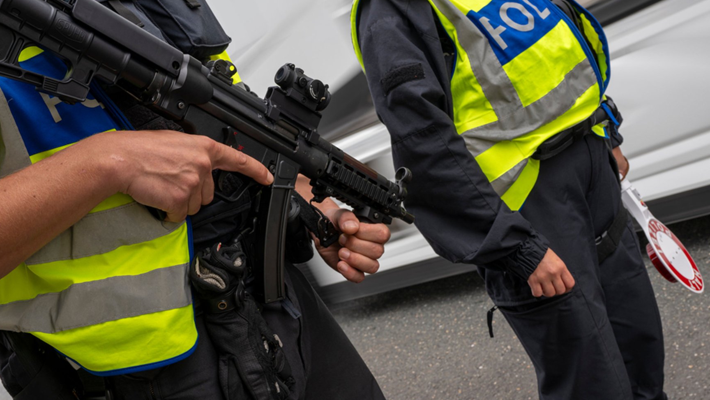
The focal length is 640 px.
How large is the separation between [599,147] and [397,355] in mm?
1894

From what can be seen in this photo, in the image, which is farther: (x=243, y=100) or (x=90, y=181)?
(x=243, y=100)

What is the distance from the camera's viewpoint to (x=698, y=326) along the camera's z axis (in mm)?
2703

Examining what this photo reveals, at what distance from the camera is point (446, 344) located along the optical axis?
3299mm

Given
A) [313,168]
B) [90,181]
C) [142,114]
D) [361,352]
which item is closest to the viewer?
[90,181]

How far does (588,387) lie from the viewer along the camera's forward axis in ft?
5.78

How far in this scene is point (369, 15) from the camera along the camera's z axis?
1.74 metres

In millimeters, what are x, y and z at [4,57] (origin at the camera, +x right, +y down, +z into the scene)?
(-495, -201, 901)

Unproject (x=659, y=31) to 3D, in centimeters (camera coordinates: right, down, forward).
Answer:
(126, -70, 266)

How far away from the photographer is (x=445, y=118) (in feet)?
5.42

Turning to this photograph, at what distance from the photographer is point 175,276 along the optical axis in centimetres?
110

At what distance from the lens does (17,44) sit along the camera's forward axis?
3.03 ft

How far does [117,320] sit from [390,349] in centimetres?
260

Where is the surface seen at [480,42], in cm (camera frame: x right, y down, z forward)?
(33, -42, 168)

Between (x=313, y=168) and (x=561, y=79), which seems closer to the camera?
(x=313, y=168)

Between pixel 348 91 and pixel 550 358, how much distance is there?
1.78 metres

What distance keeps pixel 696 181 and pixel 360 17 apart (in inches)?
70.9

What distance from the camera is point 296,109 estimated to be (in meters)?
1.38

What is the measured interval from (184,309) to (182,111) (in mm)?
346

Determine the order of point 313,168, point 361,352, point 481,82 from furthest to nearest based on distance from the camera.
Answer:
point 361,352, point 481,82, point 313,168

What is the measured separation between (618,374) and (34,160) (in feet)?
5.03

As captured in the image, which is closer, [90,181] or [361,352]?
[90,181]

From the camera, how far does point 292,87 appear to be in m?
1.35
